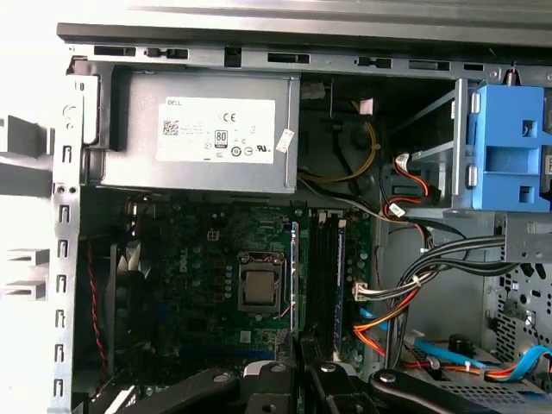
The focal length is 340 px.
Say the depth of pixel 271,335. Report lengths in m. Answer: 0.371 meters
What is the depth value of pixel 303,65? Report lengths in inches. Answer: 8.6 inches
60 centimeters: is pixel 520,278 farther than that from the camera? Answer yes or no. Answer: no
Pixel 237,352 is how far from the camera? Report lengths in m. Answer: 0.370 meters
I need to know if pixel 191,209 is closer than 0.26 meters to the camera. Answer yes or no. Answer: no
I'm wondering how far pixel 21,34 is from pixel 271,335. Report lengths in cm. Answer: 43.5 centimeters
